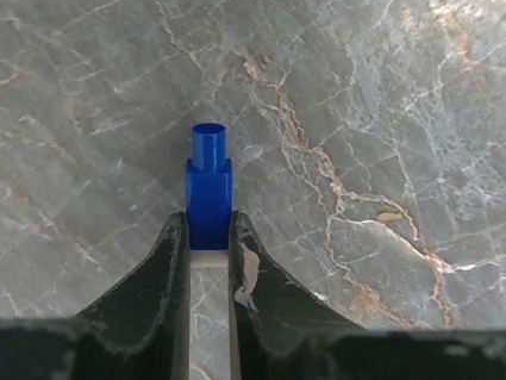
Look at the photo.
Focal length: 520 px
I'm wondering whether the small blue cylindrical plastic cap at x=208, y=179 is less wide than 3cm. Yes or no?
yes
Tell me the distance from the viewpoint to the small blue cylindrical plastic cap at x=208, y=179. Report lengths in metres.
It's roughly 0.136m from the lens.
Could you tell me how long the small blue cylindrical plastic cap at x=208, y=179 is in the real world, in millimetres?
I'd say 35mm.
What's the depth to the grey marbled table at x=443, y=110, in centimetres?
About 13.2cm.
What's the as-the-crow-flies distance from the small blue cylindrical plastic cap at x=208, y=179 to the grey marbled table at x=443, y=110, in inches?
Roughly 2.5in in a straight line.
